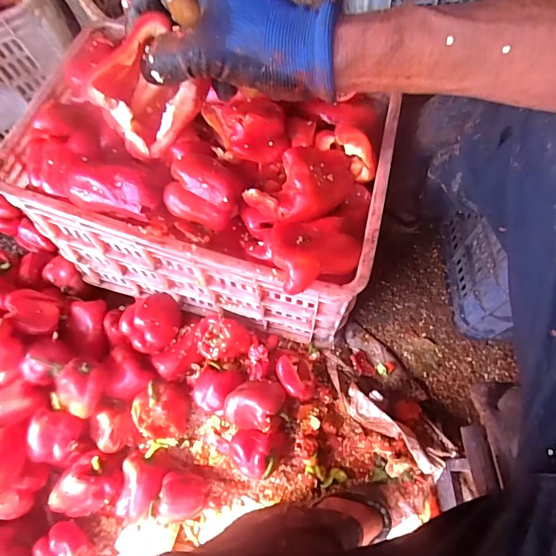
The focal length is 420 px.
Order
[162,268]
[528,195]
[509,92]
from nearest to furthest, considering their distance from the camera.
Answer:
[509,92], [528,195], [162,268]

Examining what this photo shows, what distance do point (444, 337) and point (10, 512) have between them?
773 millimetres

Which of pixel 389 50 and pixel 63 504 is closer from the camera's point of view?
pixel 389 50

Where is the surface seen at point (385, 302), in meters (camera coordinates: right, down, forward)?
(0.209, 0.047, 0.794)

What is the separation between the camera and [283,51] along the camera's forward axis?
0.27 meters

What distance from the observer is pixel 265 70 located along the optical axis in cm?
27.5

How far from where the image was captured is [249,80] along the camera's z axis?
28.5 centimetres

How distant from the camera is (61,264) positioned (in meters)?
0.80

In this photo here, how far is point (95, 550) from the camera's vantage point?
691mm

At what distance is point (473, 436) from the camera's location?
0.50 metres

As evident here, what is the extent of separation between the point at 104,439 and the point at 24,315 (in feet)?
0.80

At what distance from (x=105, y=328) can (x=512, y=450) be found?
2.160ft

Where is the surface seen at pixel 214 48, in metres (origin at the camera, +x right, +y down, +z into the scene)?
(-0.039, -0.144, 0.268)

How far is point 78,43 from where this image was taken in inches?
25.37

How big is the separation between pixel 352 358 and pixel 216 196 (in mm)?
393

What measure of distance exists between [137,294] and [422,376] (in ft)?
1.79

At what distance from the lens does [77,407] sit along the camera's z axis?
2.212ft

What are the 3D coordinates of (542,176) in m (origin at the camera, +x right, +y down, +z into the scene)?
(0.231, -0.088, 0.355)

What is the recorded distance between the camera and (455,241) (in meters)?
0.76

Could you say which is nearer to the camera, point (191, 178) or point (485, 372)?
point (191, 178)

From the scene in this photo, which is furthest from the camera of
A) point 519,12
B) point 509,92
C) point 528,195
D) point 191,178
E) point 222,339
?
point 222,339

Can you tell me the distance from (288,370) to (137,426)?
0.27 metres

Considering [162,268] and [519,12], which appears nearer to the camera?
[519,12]
